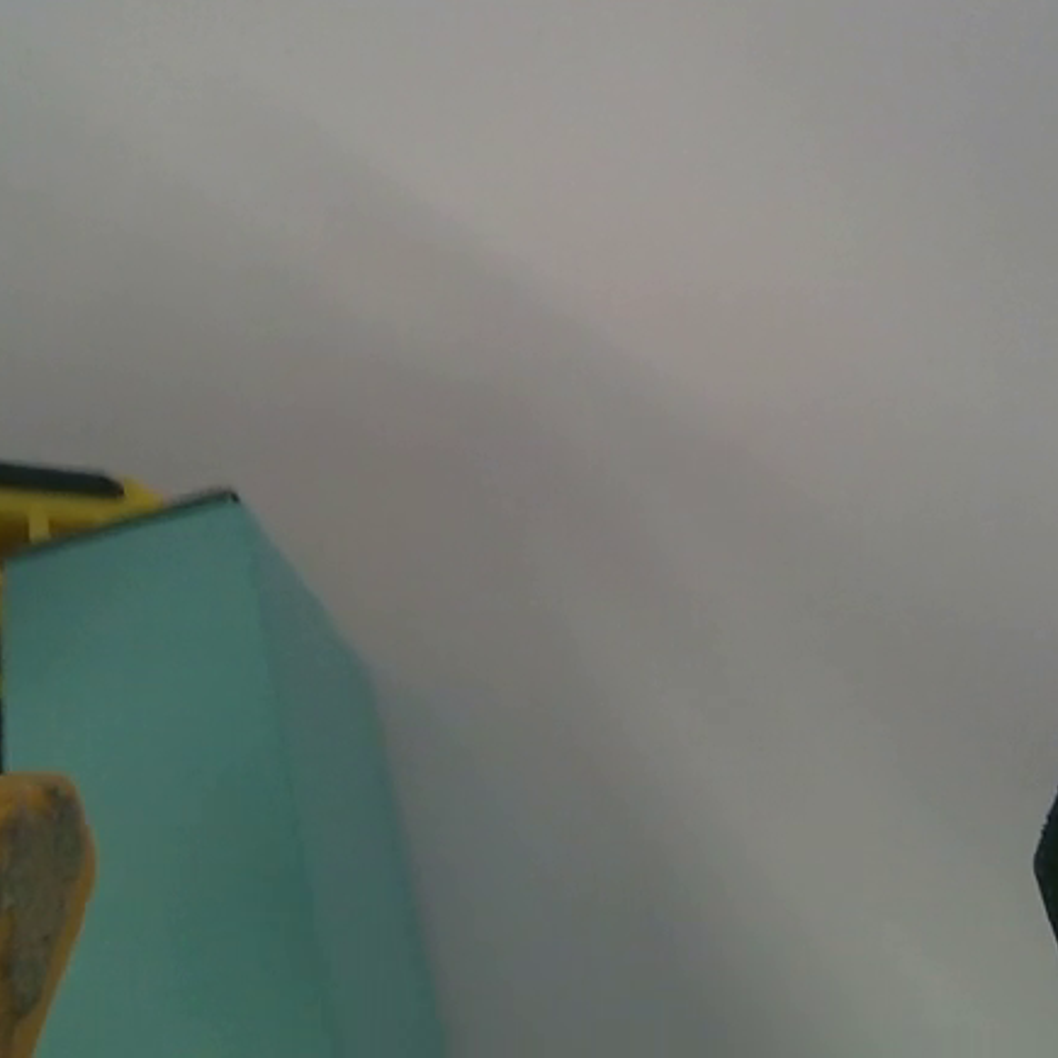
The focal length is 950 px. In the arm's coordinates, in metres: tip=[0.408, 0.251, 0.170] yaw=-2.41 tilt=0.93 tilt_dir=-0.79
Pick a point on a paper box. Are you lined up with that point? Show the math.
Paper box: pixel (190, 791)
Where the gripper would land if lowered vertically: (605, 903)
Error right in the picture ≈ -0.058 m
Error up in the picture ≈ 0.010 m
Picture right, in the arm's axes = (cos(yaw), sin(yaw)) = (cos(-2.41), sin(-2.41)) = (-0.744, -0.668)
Picture up, in the arm's axes = (-sin(yaw), cos(yaw)) = (0.668, -0.744)
Move = error right × picture right + error up × picture up = -0.058 × (-0.744, -0.668) + 0.010 × (0.668, -0.744) = (0.050, 0.031) m
Target = tip + move = (0.408, 0.251) + (0.050, 0.031) = (0.458, 0.282) m
Length of the move = √(0.050² + 0.031²) = 0.059 m
Lined up (within 0.02 m)? 0.059 ≥ 0.02, so no
